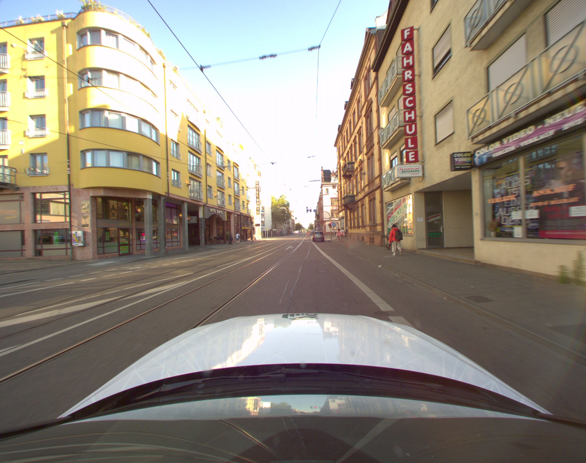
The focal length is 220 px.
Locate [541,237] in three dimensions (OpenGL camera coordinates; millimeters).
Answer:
(6420, -177, -5757)

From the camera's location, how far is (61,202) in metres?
18.5

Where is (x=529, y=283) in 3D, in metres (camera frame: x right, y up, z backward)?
(5.34, -1.22, -5.04)

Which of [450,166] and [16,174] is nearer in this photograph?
[450,166]

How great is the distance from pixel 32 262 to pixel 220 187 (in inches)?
750

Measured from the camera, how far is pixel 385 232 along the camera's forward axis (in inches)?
637

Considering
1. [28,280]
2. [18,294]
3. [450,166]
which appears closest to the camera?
[450,166]

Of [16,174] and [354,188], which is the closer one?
[16,174]

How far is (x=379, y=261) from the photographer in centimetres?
1033

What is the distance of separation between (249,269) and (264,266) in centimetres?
86

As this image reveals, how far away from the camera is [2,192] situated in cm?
1516

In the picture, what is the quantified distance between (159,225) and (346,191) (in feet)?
78.6

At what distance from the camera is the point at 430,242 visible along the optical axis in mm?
11643

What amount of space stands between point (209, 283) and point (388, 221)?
1296cm

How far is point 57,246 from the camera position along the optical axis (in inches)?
741

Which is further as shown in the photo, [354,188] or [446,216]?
[354,188]

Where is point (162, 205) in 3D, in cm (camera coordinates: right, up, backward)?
(-1154, 206, -1883)

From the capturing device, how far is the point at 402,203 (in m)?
13.2

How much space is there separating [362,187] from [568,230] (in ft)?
57.2

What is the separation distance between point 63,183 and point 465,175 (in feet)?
78.5

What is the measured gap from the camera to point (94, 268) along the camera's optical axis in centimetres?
1402

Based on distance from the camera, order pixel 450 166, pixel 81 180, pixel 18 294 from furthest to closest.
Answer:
pixel 81 180
pixel 18 294
pixel 450 166

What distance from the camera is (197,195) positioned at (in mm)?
23996
